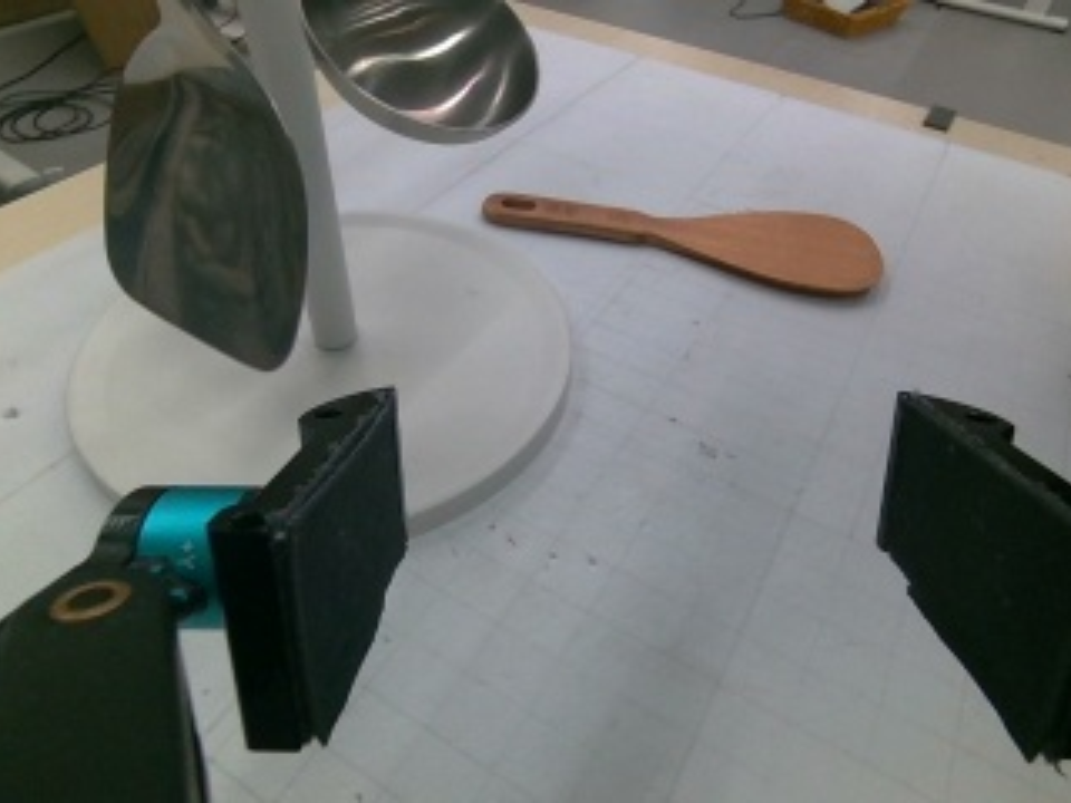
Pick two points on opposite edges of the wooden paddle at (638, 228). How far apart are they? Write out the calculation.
Real span ≈ 22.0 cm
Edge pixels: (483, 206), (881, 263)
Span in pixels = √((881 − 483)² + (263 − 206)²) = 402 px
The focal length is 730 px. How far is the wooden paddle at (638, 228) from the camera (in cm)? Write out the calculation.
Distance from the camera = focal length × real span ÷ span in pixels = 730 × 22.0 ÷ 402 = 40.0 cm
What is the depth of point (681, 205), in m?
0.437
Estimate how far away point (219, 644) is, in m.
0.231
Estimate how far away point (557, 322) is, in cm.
33.7
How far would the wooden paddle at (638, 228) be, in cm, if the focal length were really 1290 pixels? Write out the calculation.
Distance from the camera = focal length × real span ÷ span in pixels = 1290 × 22.0 ÷ 402 = 70.6 cm
